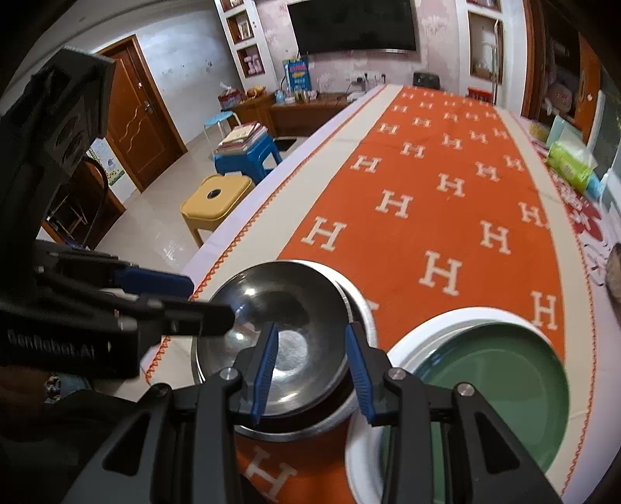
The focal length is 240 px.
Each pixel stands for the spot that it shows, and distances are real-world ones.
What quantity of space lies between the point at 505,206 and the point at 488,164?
0.128 m

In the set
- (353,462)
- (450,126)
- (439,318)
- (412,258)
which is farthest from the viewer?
(450,126)

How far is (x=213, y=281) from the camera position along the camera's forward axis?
0.916 feet

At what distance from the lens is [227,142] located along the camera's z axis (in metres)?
1.059

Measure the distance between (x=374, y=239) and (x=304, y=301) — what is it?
0.131m

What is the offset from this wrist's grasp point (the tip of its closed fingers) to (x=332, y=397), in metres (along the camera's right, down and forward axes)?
(0.012, 0.049, 0.009)

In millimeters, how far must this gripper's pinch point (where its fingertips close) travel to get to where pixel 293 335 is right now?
58

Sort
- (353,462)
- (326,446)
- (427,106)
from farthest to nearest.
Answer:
(427,106)
(326,446)
(353,462)

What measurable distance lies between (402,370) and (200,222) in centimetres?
101.4

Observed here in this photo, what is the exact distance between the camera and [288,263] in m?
0.193

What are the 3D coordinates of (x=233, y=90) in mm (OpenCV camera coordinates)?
(-796, -1792, 1814)

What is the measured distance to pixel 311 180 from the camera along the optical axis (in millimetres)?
364

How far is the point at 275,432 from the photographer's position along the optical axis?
128 mm

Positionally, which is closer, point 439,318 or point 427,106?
point 439,318

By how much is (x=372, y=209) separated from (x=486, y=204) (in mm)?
182

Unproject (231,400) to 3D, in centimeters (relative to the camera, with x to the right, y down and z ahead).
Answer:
(-2.7, 4.5, 6.8)

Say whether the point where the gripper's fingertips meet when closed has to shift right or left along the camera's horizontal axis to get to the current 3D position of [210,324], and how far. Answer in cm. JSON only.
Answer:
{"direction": "left", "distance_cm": 5.2}

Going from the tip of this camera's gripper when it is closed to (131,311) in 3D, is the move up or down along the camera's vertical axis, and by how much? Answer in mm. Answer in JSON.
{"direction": "up", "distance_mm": 20}

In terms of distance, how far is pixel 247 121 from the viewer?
6.570 ft

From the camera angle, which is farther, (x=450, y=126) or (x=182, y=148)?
(x=182, y=148)

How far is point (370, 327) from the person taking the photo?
0.162 metres

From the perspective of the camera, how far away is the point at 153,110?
6.924ft

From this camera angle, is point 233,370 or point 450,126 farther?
point 450,126

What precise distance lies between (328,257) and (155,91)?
11.225ft

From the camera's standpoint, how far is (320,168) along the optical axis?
38.2 cm

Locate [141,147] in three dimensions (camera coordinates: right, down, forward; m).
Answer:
(-2.212, -1.556, 2.192)

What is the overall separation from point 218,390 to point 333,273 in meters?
0.141
